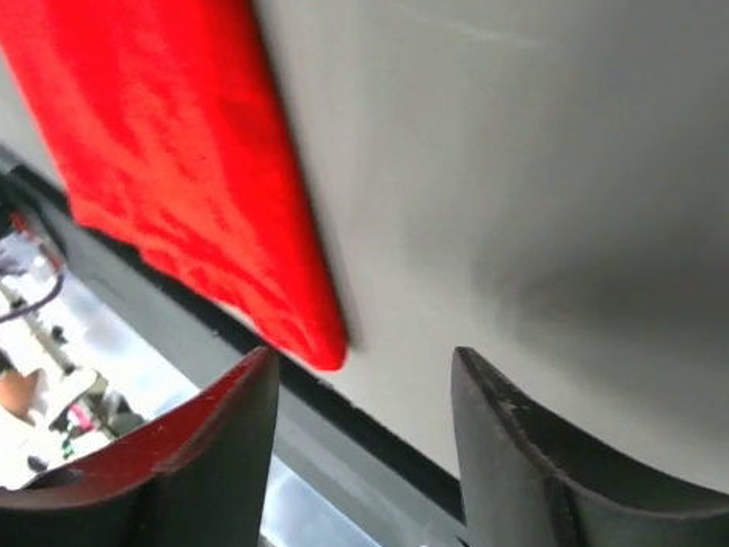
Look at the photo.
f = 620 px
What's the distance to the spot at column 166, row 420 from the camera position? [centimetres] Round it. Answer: 10 centimetres or so.
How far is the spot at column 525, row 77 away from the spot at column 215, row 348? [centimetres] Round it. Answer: Best guess: 30 centimetres.
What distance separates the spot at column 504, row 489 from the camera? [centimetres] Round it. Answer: I'd estimate 9 centimetres.
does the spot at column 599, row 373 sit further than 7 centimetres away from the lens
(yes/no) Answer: yes
